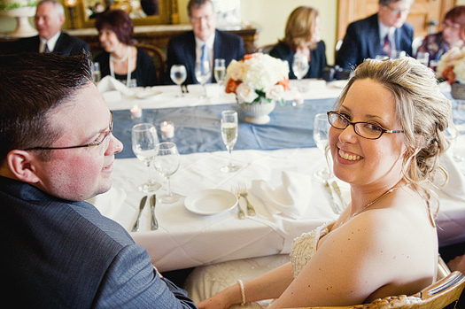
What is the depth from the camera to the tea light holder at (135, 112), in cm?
241.2
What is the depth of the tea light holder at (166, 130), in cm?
207.0
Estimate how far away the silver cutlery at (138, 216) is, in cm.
134.1
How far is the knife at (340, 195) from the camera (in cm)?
144.5
